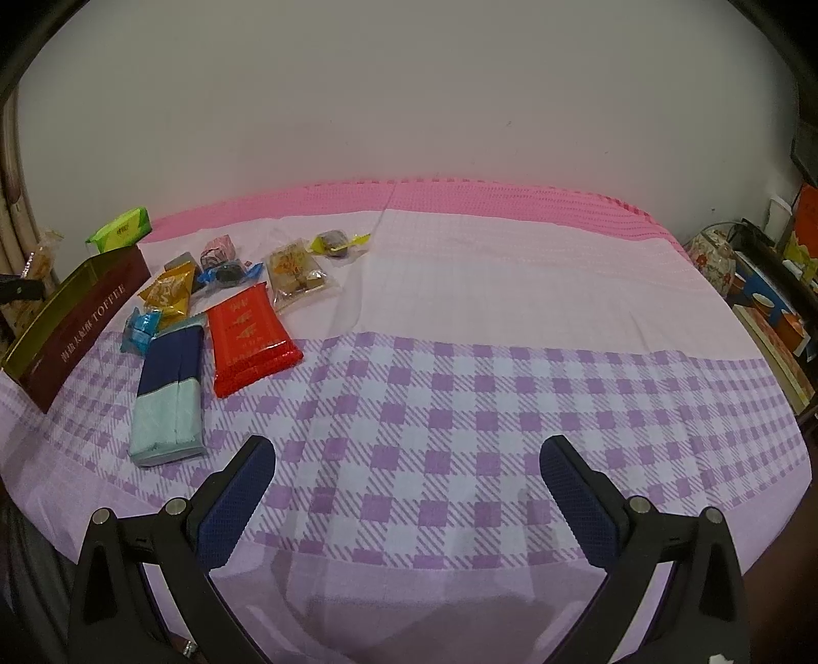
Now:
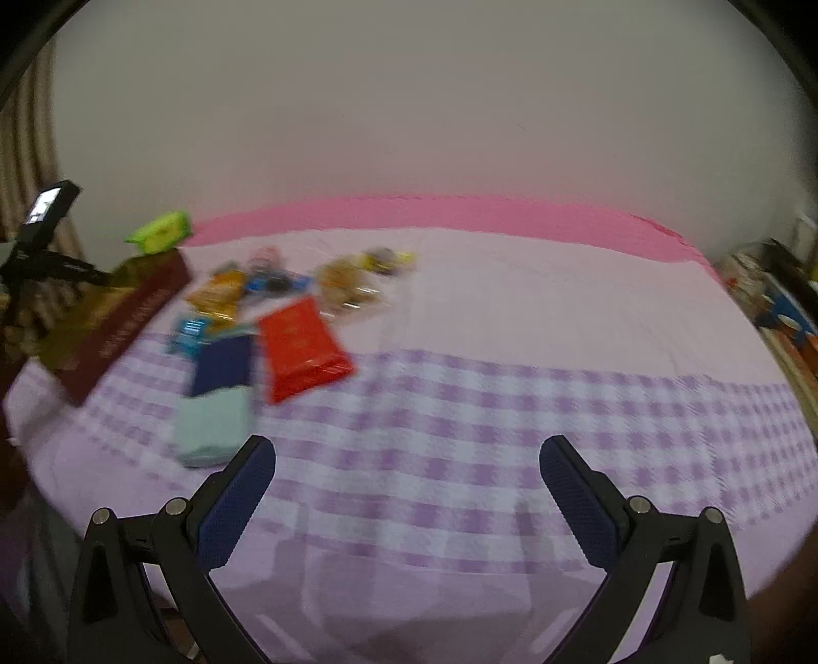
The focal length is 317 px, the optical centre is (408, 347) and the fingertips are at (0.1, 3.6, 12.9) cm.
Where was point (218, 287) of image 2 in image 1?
[169, 280]
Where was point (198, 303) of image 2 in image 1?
[151, 298]
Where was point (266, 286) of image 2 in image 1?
[218, 277]
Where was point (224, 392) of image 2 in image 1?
[175, 387]
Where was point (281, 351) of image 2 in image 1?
[229, 341]
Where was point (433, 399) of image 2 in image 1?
[383, 384]
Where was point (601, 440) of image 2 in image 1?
[568, 420]
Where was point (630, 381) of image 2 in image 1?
[596, 358]
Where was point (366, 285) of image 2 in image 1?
[316, 269]
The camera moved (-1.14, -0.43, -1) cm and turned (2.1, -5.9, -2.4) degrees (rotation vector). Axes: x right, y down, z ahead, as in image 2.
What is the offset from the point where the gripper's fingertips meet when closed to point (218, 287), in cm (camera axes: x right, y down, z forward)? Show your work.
In image 1: (169, 280)
Lens distortion: too large to triangulate
Depth by eye ≈ 25.5 cm
Right of the camera ≈ -17.9 cm
Down from the camera ≈ -5.6 cm
Offset = (right, down, depth) - fingertips = (-17.9, -5.6, 25.5) - (0.1, 3.6, 12.9) = (-18.0, -9.2, 12.6) cm
Between the fingers? no
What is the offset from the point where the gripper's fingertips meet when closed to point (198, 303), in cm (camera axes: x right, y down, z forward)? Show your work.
In image 1: (151, 298)
Lens distortion: too large to triangulate
Depth by eye ≈ 25.1 cm
Right of the camera ≈ -20.0 cm
Down from the camera ≈ -4.1 cm
Offset = (right, down, depth) - fingertips = (-20.0, -4.1, 25.1) - (0.1, 3.6, 12.9) = (-20.1, -7.7, 12.2) cm
Between the fingers? no
